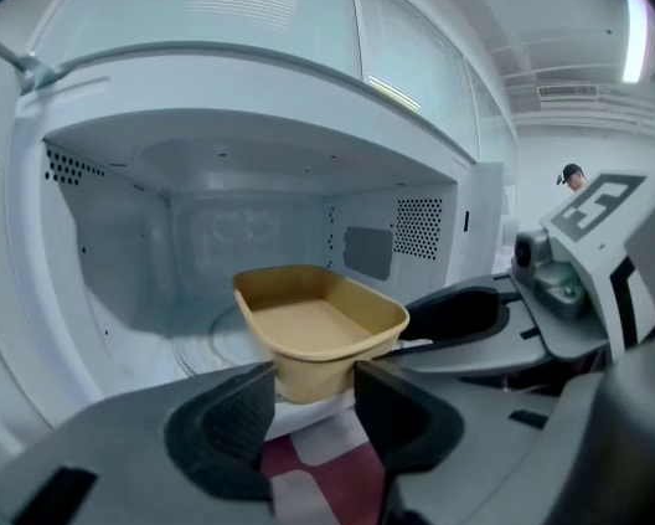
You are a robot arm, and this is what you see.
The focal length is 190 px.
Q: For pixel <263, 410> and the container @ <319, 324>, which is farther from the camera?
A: The container @ <319, 324>.
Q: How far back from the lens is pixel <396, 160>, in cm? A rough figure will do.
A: About 12 cm.
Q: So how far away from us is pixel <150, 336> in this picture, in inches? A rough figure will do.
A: About 6 in.
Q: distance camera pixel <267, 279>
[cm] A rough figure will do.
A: About 18 cm.
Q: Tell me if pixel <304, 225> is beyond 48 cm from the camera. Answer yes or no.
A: No.
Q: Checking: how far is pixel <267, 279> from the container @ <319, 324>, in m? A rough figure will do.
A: About 0.07 m.
